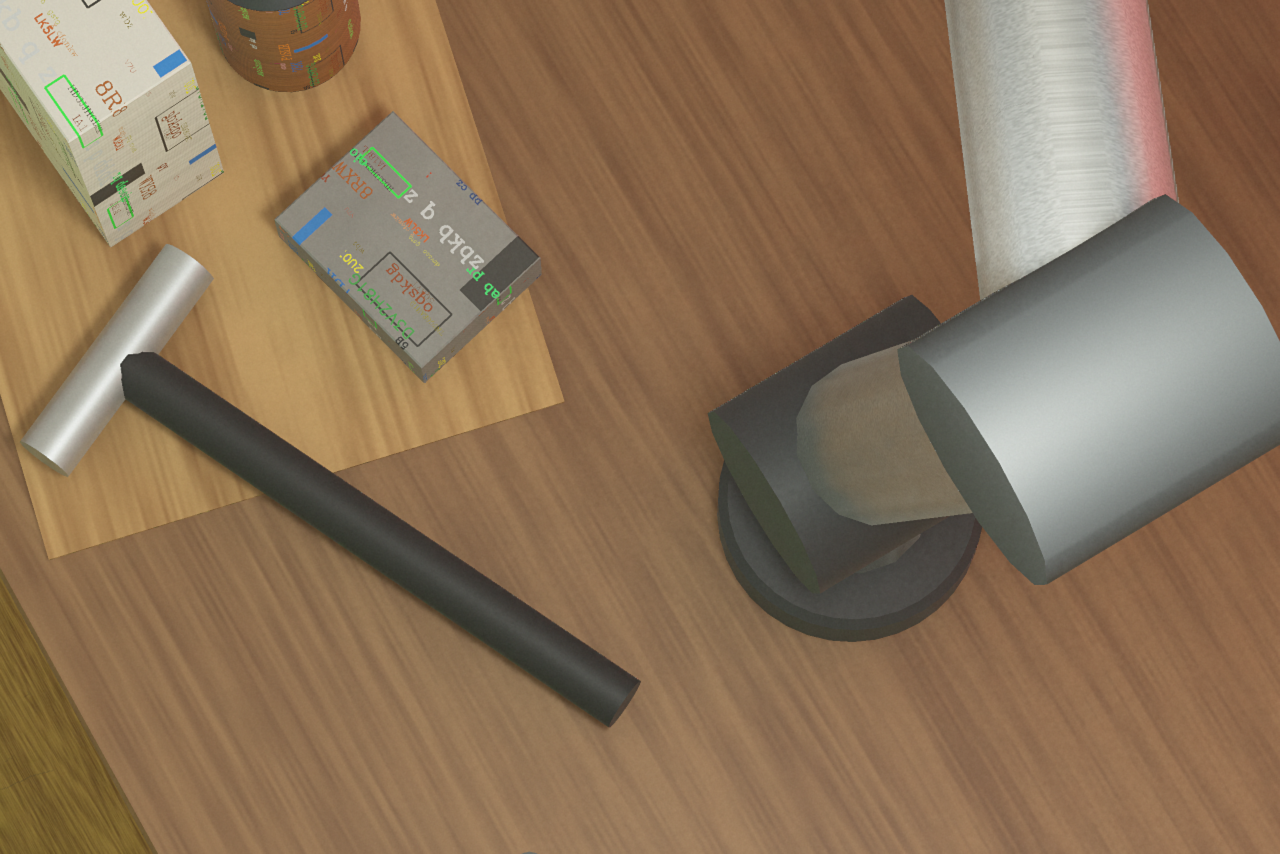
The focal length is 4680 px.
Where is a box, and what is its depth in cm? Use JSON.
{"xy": [408, 246], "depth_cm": 208.1}
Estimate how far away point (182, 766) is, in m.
2.06
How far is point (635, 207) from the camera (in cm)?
211.7
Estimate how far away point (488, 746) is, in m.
2.06
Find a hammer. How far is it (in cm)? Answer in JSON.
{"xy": [301, 484], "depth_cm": 205.9}
